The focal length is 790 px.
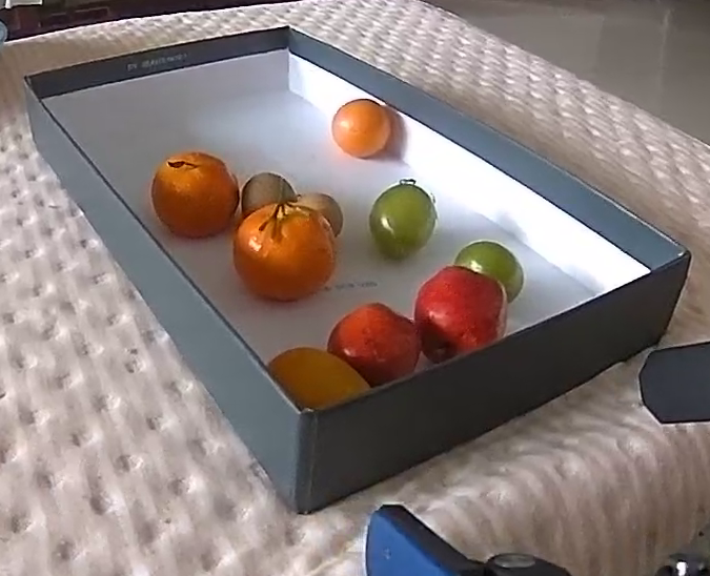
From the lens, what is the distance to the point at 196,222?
0.33 meters

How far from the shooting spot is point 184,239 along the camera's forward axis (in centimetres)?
33.5

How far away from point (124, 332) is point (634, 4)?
3.39 m

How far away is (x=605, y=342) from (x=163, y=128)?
27.5cm

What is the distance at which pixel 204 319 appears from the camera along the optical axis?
24.1 centimetres

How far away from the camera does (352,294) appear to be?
0.31 meters

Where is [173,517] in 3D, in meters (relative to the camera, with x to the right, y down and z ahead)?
(-0.051, 0.066, 0.216)

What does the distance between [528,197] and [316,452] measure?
0.19m

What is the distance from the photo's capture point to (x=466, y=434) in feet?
0.81

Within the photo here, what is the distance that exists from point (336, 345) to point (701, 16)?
3591mm

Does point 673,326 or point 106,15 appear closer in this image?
point 673,326

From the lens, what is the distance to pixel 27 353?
271mm

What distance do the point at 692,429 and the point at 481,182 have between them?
0.563ft

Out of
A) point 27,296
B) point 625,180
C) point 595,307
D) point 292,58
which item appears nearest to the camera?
point 595,307

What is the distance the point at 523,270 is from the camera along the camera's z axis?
0.31 m

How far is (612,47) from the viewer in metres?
2.52

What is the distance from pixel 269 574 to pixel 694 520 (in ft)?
0.45

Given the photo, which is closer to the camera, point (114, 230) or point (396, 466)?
point (396, 466)

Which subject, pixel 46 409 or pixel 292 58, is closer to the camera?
pixel 46 409

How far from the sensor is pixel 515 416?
26.0 cm

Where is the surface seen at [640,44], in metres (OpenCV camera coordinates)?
(1.058, -0.864, 2.612)

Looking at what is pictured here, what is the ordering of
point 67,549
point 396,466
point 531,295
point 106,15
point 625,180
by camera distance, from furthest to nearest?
point 106,15
point 625,180
point 531,295
point 396,466
point 67,549

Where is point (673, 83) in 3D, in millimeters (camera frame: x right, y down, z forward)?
(1039, -644, 2305)
